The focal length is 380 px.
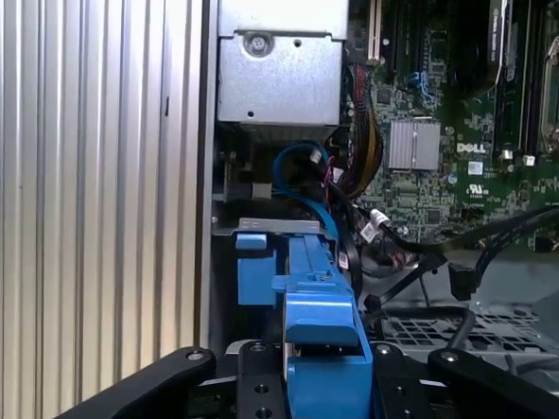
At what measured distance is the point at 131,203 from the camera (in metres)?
0.356

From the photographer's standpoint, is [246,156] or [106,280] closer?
[246,156]

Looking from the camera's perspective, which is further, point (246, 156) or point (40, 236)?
point (40, 236)

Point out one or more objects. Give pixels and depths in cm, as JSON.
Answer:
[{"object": "blue carrier", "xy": [322, 348], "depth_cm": 10.5}]

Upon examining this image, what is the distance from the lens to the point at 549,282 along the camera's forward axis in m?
0.353

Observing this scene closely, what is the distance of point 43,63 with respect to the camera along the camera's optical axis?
0.348 meters

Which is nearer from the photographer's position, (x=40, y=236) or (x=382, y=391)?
(x=382, y=391)

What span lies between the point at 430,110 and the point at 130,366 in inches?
14.68

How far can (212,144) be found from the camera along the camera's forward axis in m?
0.188

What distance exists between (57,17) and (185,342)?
1.090ft

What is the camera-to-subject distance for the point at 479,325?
318mm

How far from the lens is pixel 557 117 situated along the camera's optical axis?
328 mm

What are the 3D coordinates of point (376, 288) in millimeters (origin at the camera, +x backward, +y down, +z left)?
(-348, 74, -91)

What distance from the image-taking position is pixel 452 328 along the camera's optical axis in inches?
11.98

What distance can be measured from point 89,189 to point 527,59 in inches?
16.06

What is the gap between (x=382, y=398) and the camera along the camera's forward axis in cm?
8.7

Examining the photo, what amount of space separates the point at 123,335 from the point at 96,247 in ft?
0.294

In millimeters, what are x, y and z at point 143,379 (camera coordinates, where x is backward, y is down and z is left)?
(-94, 43, 34)
